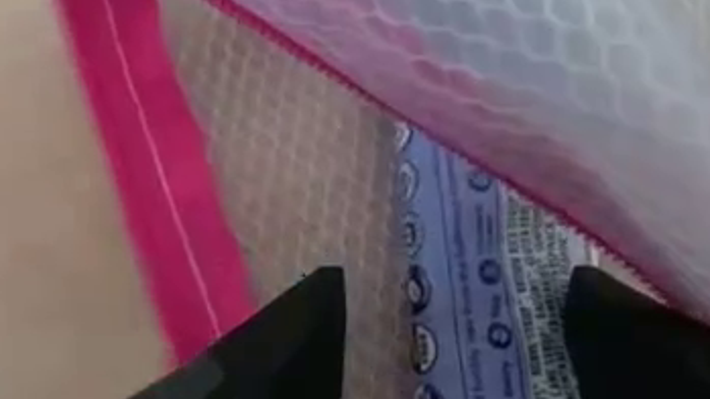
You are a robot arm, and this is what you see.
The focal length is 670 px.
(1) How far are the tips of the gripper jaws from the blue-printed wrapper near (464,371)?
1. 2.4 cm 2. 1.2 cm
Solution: 2
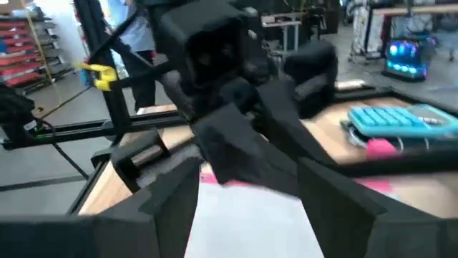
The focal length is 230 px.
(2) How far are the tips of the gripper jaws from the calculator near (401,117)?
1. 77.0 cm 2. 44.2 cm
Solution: 2
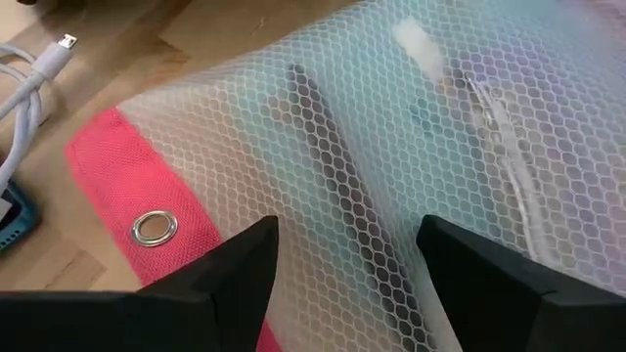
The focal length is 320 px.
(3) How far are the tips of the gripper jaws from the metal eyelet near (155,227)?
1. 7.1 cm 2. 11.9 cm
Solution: 1
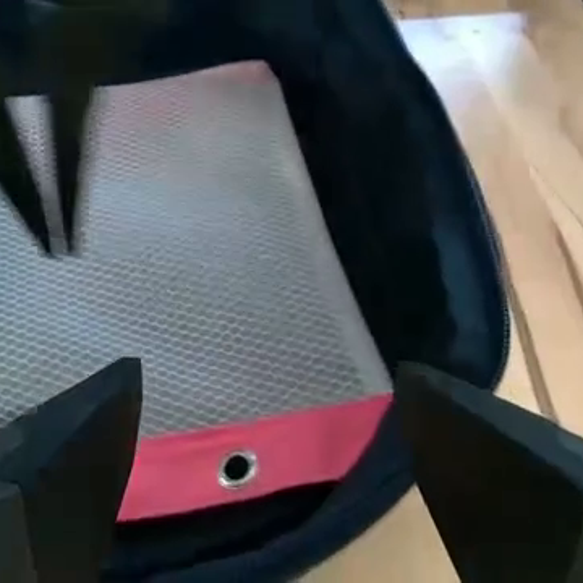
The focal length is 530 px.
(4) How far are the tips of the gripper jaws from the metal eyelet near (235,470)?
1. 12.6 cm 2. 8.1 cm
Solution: 2
